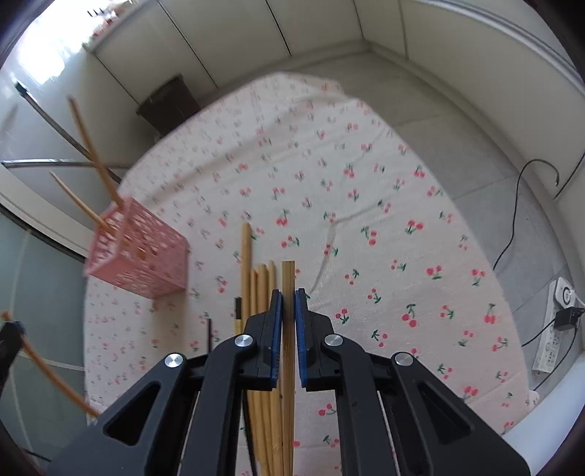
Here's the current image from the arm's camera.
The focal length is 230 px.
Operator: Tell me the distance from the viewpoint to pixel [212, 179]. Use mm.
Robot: It's roughly 296 mm from the lens.
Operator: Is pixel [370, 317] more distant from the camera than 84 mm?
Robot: yes
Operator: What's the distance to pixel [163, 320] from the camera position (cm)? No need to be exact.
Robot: Pixel [163, 320] sits about 23 cm away.
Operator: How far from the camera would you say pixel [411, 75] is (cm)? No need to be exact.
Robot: Its depth is about 65 cm.
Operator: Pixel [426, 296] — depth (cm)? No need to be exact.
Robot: Roughly 15 cm from the viewpoint.
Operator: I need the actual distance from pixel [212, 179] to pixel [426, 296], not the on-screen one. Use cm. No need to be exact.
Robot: Approximately 29 cm.
